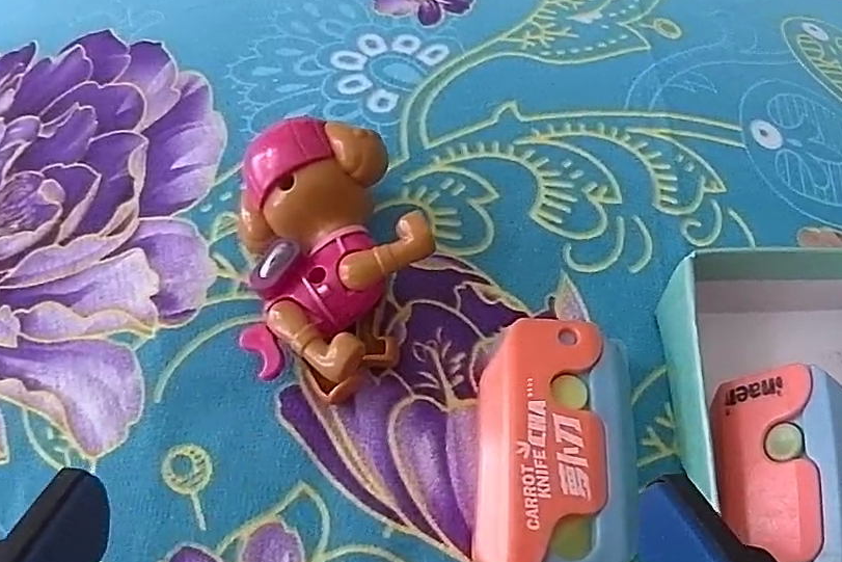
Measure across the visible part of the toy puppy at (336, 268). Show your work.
Real size ≈ 7.6 cm
Endpoints: (336, 123), (336, 401)
Apparent size = 401 - 123 = 278 px
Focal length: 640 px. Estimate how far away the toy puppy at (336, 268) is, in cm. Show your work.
Distance from the camera = focal length * real size / apparent size = 640 * 7.6 / 278 = 17.5 cm
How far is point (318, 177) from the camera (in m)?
0.170
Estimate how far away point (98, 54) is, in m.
0.254
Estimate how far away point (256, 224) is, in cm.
18.0
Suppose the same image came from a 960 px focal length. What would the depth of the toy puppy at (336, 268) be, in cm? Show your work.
Distance from the camera = focal length * real size / apparent size = 960 * 7.6 / 278 = 26.2 cm
